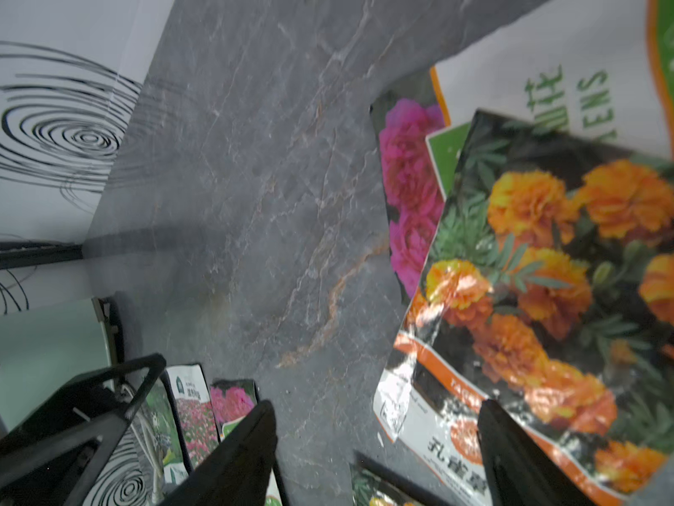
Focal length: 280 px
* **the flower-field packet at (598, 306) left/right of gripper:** right
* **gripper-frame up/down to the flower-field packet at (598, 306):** up by 0.026 m
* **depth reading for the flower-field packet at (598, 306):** 0.102 m
